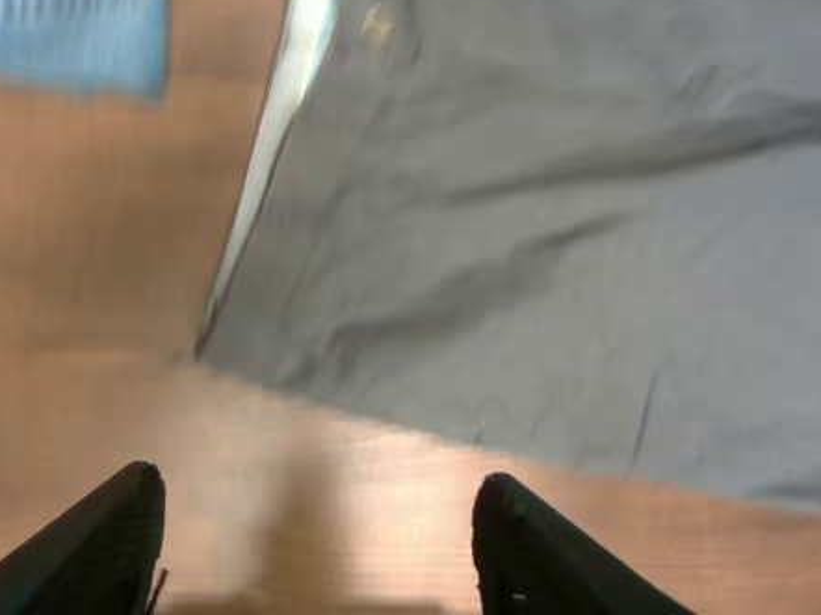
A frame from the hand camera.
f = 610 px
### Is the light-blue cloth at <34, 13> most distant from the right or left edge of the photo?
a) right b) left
a)

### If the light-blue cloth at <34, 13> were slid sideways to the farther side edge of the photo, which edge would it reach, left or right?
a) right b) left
a)

